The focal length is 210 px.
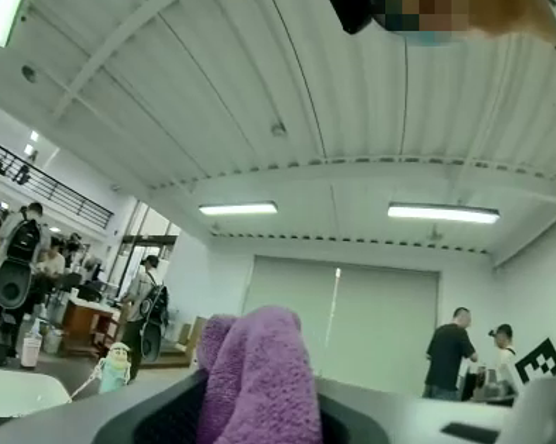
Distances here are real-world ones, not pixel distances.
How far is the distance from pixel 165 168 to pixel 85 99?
1.368 metres

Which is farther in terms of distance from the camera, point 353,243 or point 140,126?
point 353,243

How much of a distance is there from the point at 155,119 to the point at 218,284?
329.9cm

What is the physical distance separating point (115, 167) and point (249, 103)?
88.89 inches

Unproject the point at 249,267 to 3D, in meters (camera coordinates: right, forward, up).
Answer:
(-0.571, 4.243, -0.909)

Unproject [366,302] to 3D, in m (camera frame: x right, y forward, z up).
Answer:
(1.553, 3.476, -1.306)

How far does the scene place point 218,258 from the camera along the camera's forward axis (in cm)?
449.3

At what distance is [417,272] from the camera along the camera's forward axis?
3478 mm

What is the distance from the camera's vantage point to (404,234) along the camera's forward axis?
10.707ft

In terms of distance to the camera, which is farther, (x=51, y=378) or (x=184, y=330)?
(x=184, y=330)

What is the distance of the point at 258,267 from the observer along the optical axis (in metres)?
4.328

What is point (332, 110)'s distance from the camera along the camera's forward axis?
5.824ft

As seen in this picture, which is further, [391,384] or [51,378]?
[391,384]

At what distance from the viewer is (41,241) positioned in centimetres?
127.2

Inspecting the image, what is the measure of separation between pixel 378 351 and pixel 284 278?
211.6cm

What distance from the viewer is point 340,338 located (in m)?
3.274

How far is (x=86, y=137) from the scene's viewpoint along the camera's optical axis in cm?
213.1
